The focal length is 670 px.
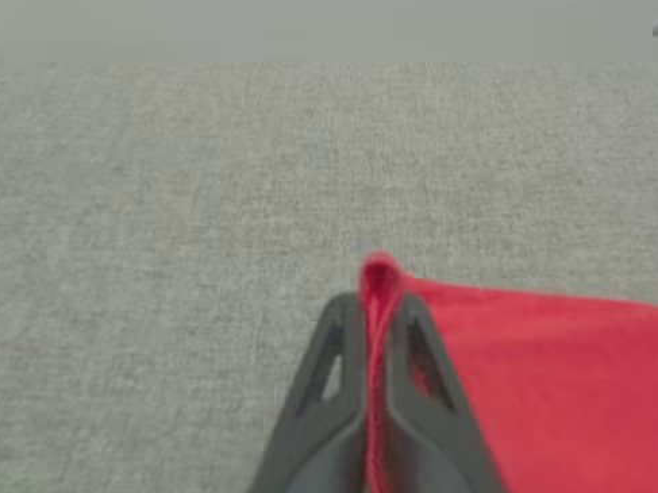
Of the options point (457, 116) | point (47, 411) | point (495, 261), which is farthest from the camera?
point (457, 116)

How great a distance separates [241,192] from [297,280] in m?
0.037

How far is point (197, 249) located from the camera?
0.155 metres

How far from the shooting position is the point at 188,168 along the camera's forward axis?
0.596 feet

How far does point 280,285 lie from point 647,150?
0.110 meters

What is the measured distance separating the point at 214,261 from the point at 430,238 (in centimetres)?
5.0

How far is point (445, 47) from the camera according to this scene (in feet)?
1.743

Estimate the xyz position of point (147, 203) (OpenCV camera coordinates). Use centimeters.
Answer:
(-4.5, -1.1, 17.1)

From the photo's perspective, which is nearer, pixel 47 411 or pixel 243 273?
pixel 47 411

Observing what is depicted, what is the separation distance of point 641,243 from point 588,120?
0.187 ft

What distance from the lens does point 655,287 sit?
5.37 inches

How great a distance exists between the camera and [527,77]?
8.45 inches

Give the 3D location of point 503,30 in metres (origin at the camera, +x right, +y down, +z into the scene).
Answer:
(0.138, -0.172, 0.519)

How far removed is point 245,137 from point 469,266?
0.080 metres

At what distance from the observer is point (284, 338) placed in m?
0.134

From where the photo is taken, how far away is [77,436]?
0.120 meters

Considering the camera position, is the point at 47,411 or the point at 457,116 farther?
the point at 457,116

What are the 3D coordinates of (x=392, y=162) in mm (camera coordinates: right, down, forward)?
(17, -22, 178)

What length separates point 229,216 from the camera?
0.164 m

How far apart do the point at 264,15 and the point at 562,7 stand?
9.16 inches

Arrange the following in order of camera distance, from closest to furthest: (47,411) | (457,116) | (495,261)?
(47,411)
(495,261)
(457,116)

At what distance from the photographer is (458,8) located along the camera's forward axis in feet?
1.678
